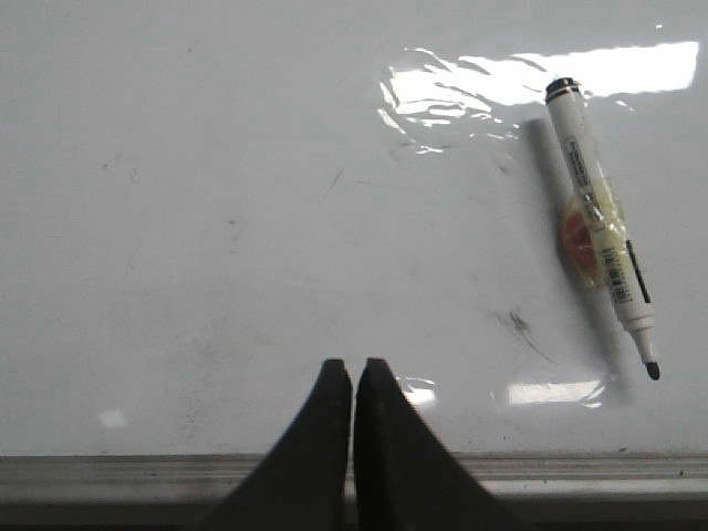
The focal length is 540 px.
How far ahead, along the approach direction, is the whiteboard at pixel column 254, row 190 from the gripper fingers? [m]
0.161 m.

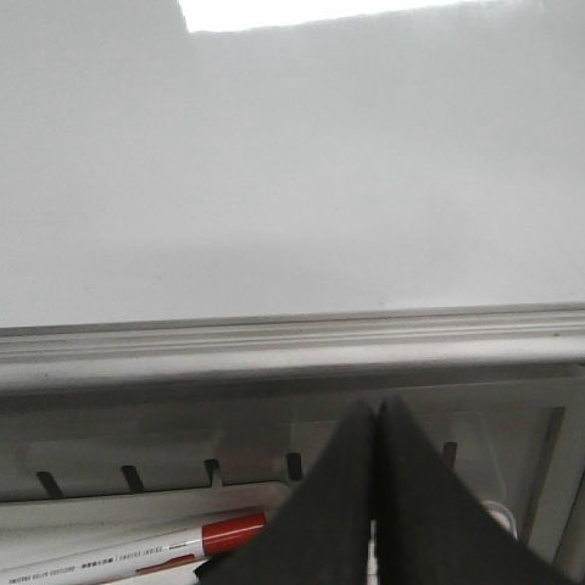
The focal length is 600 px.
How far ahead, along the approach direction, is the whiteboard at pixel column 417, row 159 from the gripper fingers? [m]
0.099 m.

